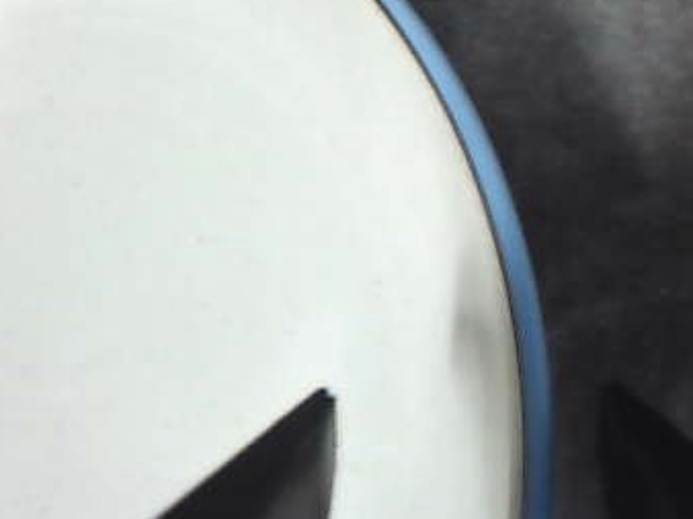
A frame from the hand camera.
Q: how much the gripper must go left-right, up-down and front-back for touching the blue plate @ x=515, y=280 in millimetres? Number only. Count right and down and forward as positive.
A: [6, -18, 5]
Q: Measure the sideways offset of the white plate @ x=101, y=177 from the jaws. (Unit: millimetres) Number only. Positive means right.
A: -70
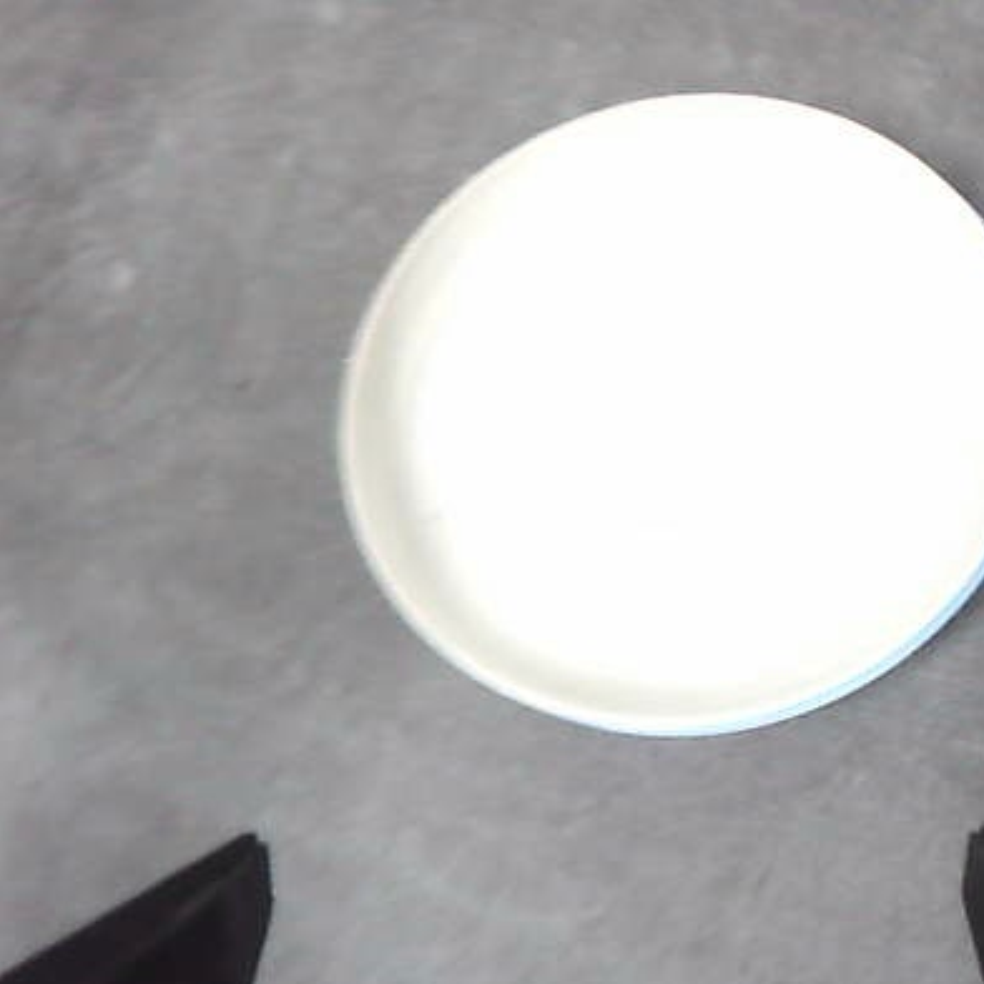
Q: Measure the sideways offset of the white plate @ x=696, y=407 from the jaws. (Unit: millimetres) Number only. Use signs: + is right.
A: 25
